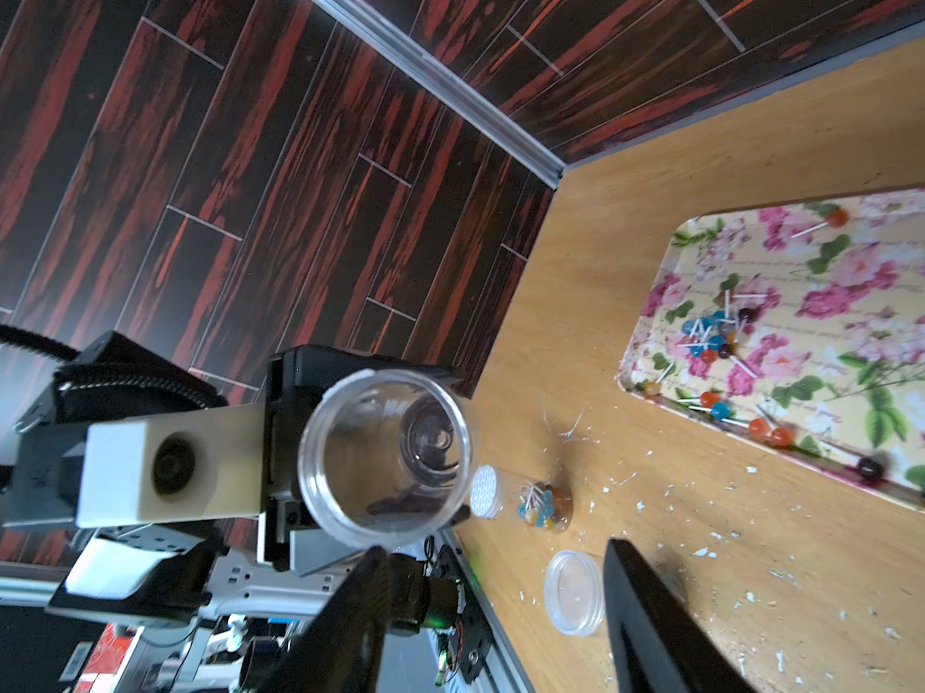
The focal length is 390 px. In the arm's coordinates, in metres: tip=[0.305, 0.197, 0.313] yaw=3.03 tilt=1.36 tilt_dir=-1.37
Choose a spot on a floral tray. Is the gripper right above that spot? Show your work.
Floral tray: pixel (888, 312)
Where the gripper would land: (914, 659)
Error right in the image ~ 0.096 m, after correcting for the viewing angle (in raw pixels, the point is left of the landing spot)
Error up in the image ~ 0.188 m
Image right, in the arm's axes = (cos(yaw), sin(yaw)) = (cos(3.03), sin(3.03)) = (-0.994, 0.111)
Image up, in the arm's axes = (-sin(yaw), cos(yaw)) = (-0.111, -0.994)
Move = error right * image right + error up * image up = 0.096 * (-0.994, 0.111) + 0.188 * (-0.111, -0.994) = (-0.116, -0.176) m
Target = tip + move = (0.305, 0.197) + (-0.116, -0.176) = (0.189, 0.021) m
Distance to move = sqrt((-0.116)**2 + (-0.176)**2) = 0.211 m
Lined up (within 0.02 m)? 0.211 >= 0.02, so no
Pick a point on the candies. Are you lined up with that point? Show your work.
Candies: pixel (713, 335)
Where the gripper would land: (914, 659)
Error right in the image ~ -0.018 m
Error up in the image ~ 0.251 m
Image right, in the arm's axes = (cos(yaw), sin(yaw)) = (cos(3.03), sin(3.03)) = (-0.994, 0.111)
Image up, in the arm's axes = (-sin(yaw), cos(yaw)) = (-0.111, -0.994)
Move = error right * image right + error up * image up = -0.018 * (-0.994, 0.111) + 0.251 * (-0.111, -0.994) = (-0.010, -0.251) m
Target = tip + move = (0.305, 0.197) + (-0.010, -0.251) = (0.295, -0.054) m
Distance to move = sqrt((-0.010)**2 + (-0.251)**2) = 0.251 m
Lined up (within 0.02 m)? 0.251 >= 0.02, so no
